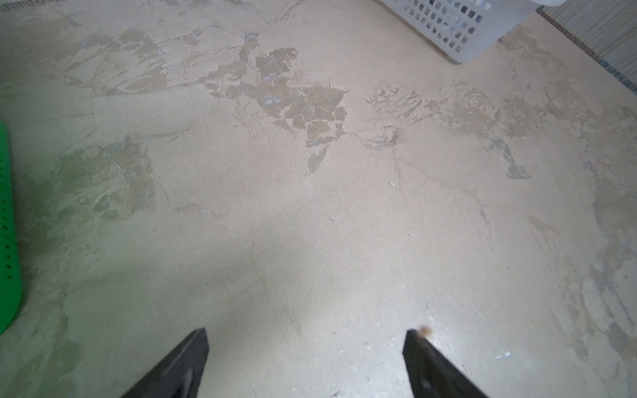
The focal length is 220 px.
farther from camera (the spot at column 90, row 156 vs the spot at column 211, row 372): The spot at column 90, row 156
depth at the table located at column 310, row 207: 0.22 m
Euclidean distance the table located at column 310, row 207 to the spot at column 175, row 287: 0.13 m
